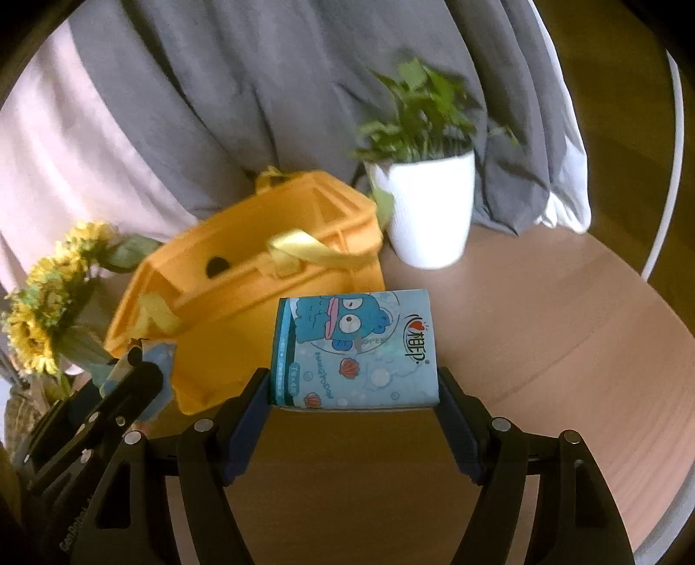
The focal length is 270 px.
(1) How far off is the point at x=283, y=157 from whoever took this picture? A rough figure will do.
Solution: About 34 centimeters
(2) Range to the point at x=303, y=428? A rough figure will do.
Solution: About 23 centimeters
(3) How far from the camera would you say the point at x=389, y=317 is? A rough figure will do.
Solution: About 11 centimeters
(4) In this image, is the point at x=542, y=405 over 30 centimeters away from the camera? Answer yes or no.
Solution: No
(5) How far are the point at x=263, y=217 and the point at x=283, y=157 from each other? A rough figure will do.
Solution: About 10 centimeters
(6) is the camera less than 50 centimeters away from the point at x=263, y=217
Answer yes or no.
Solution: Yes
